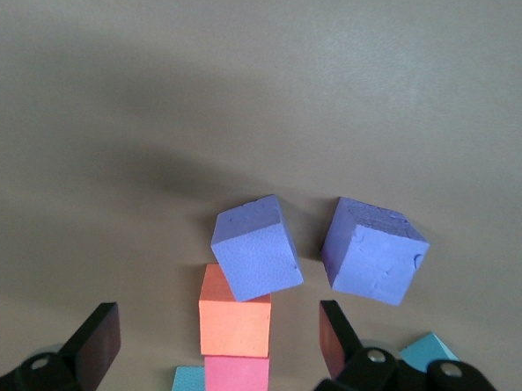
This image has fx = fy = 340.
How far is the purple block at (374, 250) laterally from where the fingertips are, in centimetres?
Right 11.5 cm.

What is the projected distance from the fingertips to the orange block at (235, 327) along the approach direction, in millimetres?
121 mm.

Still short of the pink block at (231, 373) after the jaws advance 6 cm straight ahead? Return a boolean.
True

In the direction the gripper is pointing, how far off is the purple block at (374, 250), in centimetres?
10.0 cm.

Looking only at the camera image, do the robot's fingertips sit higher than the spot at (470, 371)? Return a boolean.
True.

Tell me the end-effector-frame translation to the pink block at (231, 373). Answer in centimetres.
Right 0.2 cm, down 13.3 cm, forward 13.1 cm.

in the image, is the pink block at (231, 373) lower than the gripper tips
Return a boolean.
True.

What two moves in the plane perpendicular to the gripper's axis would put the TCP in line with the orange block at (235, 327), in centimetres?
Right 0.6 cm, down 8.1 cm.

